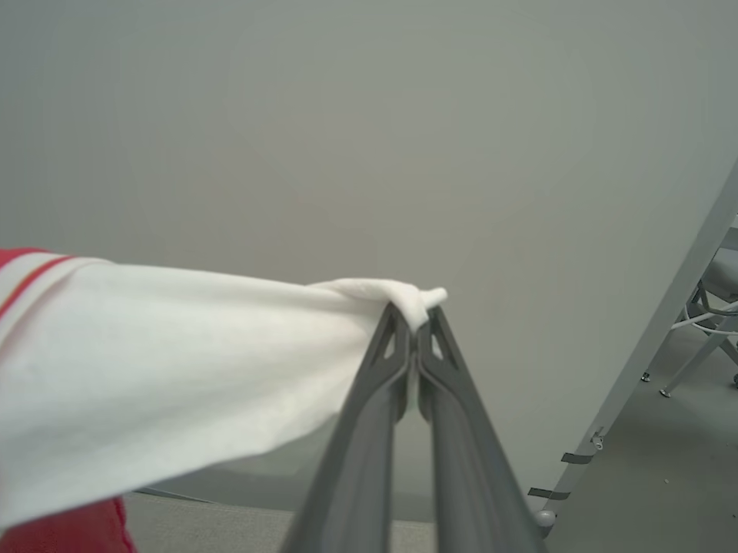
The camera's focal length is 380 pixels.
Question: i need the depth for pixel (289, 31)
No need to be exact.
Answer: 13 inches

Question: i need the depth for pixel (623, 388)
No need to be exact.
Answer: 18 inches

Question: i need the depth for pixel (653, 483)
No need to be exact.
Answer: 39 inches

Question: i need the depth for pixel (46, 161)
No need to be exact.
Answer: 17 inches

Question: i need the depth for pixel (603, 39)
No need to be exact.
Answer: 12 inches

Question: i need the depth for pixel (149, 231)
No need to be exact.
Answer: 18 inches

